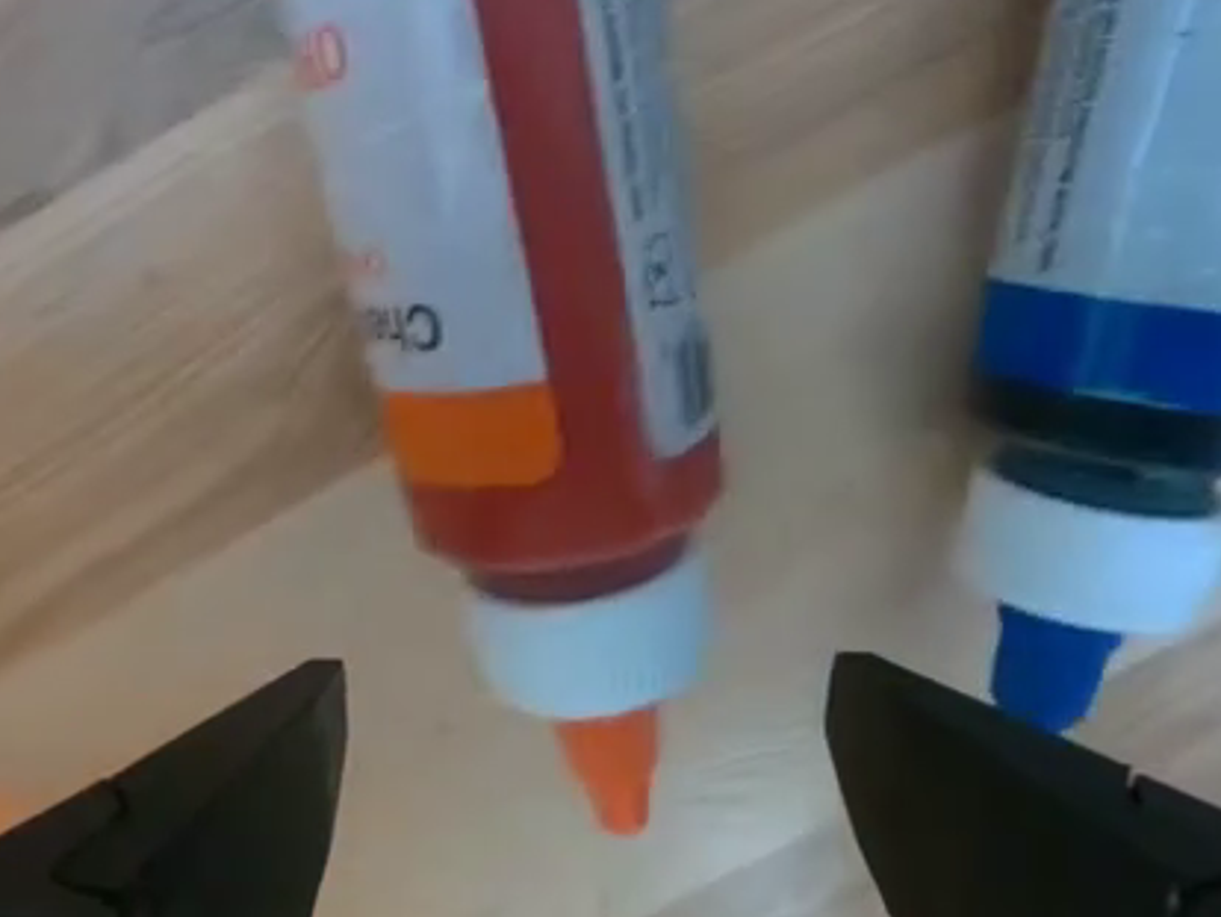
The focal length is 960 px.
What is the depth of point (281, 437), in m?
0.114
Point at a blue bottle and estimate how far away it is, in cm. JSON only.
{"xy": [1172, 311], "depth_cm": 9.1}
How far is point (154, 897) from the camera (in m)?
0.061
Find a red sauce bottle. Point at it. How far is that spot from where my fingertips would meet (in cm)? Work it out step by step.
Where the fingertips would meet: pixel (602, 693), depth ≈ 11.0 cm
Red sauce bottle: pixel (541, 370), depth ≈ 8.1 cm
Ahead = object depth - fingertip depth = 8.1 - 11.0 = -2.9 cm
Right of the fingertips ≈ -0.8 cm
Down from the fingertips ≈ -3.2 cm
Distance = √(ahead² + right² + down²) = √((-2.9)² + (-0.8)² + (-3.2)²) = 4.4 cm
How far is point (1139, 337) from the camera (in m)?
0.093
